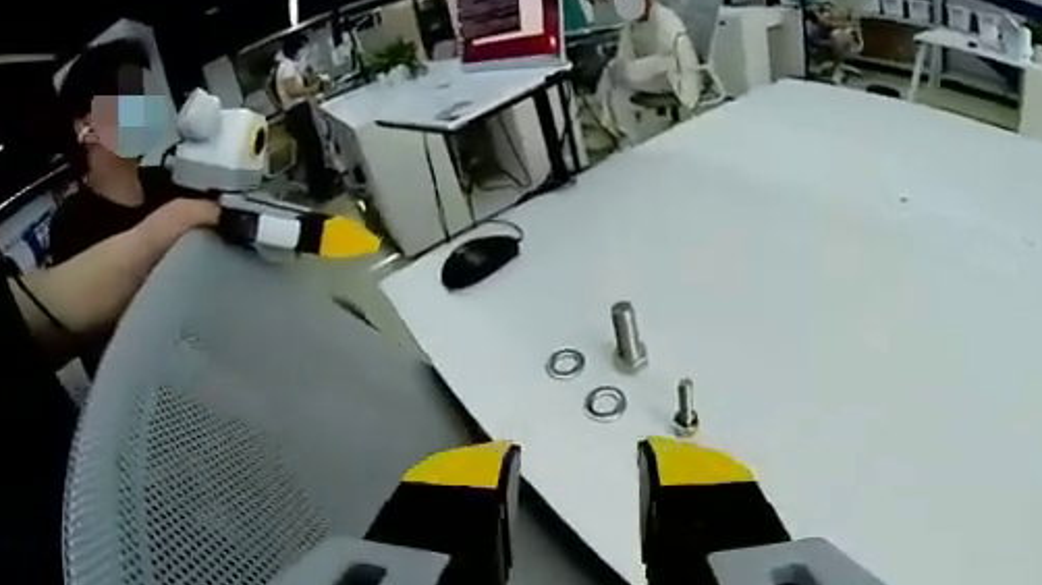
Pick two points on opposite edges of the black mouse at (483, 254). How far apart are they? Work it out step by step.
Physical span ≈ 10.7 cm
Edges: (442, 282), (509, 237)
Span in the image = √((509 - 442)² + (282 - 237)²) = 81 px
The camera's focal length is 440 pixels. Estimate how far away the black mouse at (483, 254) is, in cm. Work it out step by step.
Distance = focal length × physical span / span in the image = 440 × 10.7 / 81 = 58.1 cm
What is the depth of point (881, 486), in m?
0.219
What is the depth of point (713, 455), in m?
0.093
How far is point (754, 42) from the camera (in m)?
3.236
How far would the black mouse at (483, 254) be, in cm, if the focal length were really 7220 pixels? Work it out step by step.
Distance = focal length × physical span / span in the image = 7220 × 10.7 / 81 = 953.8 cm
